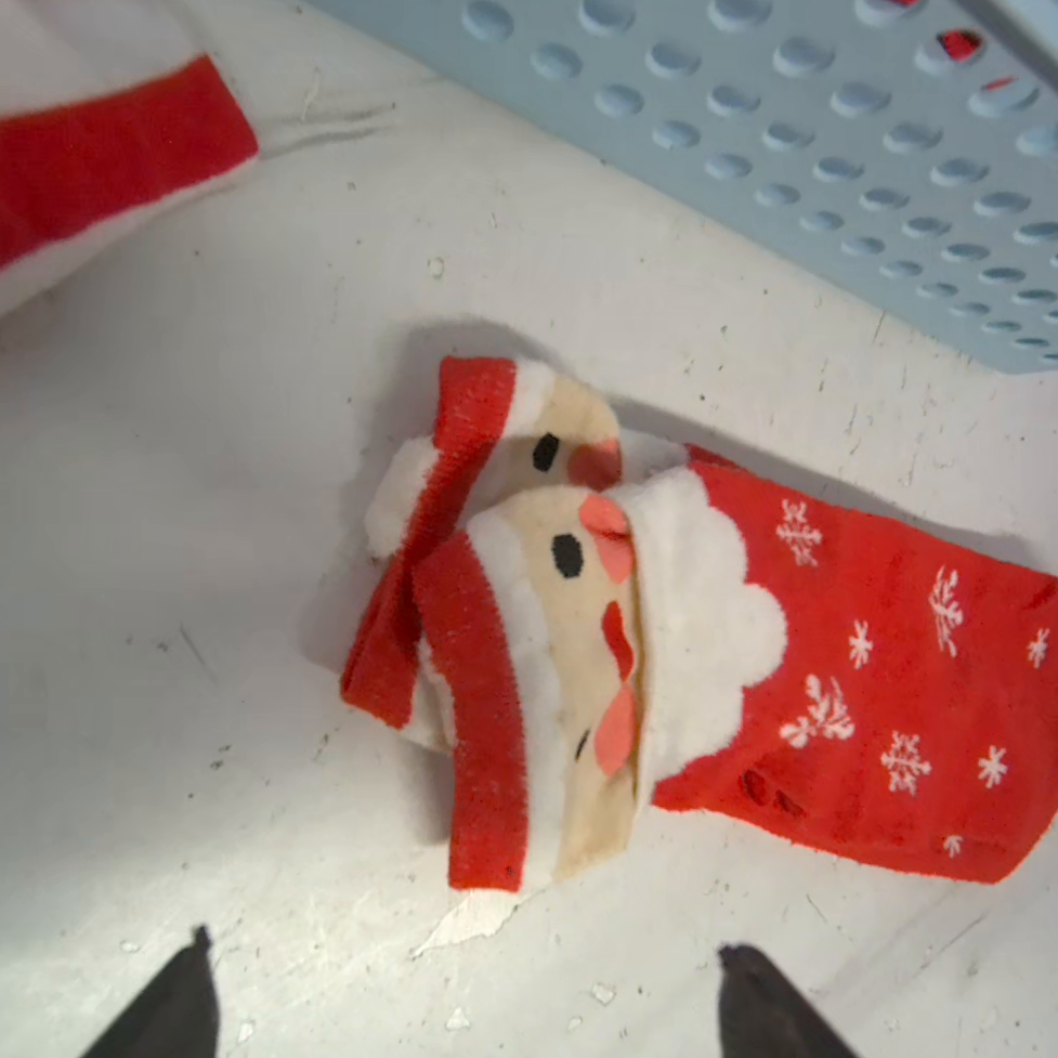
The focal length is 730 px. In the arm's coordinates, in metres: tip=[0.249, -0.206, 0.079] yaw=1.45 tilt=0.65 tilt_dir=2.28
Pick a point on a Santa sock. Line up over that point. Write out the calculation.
Santa sock: pixel (880, 686)
Where the gripper would land: (347, 838)
Offset right in the image ≈ 0.135 m
Offset up in the image ≈ 0.022 m
Image right, in the arm's axes = (cos(yaw), sin(yaw)) = (cos(1.45), sin(1.45)) = (0.121, 0.993)
Image up, in the arm's axes = (-sin(yaw), cos(yaw)) = (-0.993, 0.121)
Move = offset right × image right + offset up × image up = 0.135 × (0.121, 0.993) + 0.022 × (-0.993, 0.121) = (-0.006, 0.137) m
Goal = tip + move = (0.249, -0.206) + (-0.006, 0.137) = (0.243, -0.069) m
Distance to move = √((-0.006)² + 0.137²) = 0.137 m
Lined up already (within 0.02 m)? 0.137 ≥ 0.02, so no
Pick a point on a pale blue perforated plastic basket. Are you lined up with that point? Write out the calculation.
Pale blue perforated plastic basket: pixel (996, 190)
Where the gripper would land: (347, 838)
Offset right in the image ≈ 0.108 m
Offset up in the image ≈ 0.118 m
Image right, in the arm's axes = (cos(yaw), sin(yaw)) = (cos(1.45), sin(1.45)) = (0.121, 0.993)
Image up, in the arm's axes = (-sin(yaw), cos(yaw)) = (-0.993, 0.121)
Move = offset right × image right + offset up × image up = 0.108 × (0.121, 0.993) + 0.118 × (-0.993, 0.121) = (-0.104, 0.122) m
Goal = tip + move = (0.249, -0.206) + (-0.104, 0.122) = (0.145, -0.084) m
Distance to move = √((-0.104)² + 0.122²) = 0.160 m
Lined up (within 0.02 m)? 0.160 ≥ 0.02, so no
